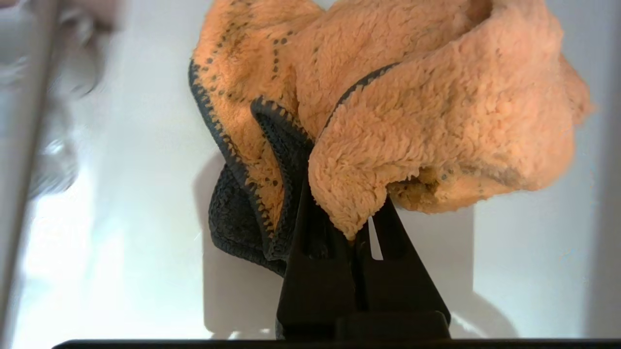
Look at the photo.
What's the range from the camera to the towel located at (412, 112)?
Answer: approximately 7.8cm
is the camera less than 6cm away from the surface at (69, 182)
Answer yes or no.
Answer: no
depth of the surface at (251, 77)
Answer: approximately 11.0cm
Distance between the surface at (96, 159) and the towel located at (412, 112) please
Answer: approximately 12.0cm
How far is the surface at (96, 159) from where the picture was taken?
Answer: approximately 12.4cm
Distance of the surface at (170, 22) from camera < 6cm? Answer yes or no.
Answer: no
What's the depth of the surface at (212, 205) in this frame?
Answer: approximately 12.1cm
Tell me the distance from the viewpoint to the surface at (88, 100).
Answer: approximately 12.4cm
